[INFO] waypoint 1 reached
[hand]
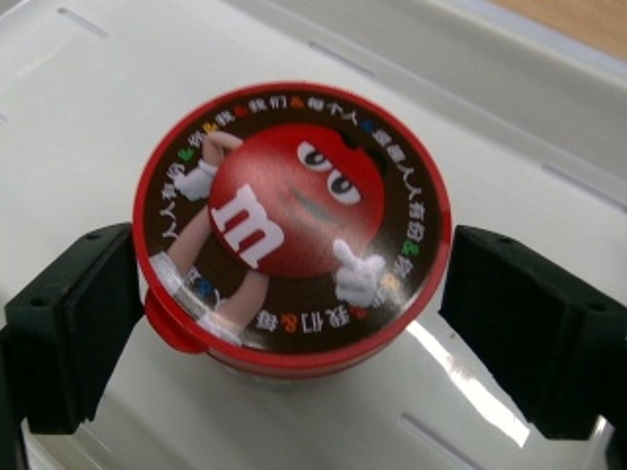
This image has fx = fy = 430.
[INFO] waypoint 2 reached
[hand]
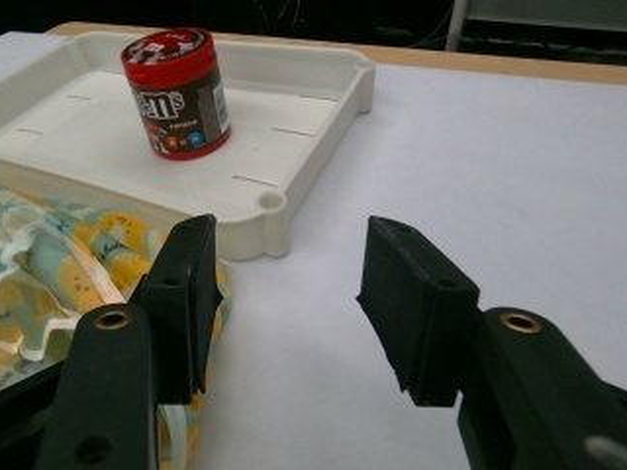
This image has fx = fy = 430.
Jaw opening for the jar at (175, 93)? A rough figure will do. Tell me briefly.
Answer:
About 0.06 m across.
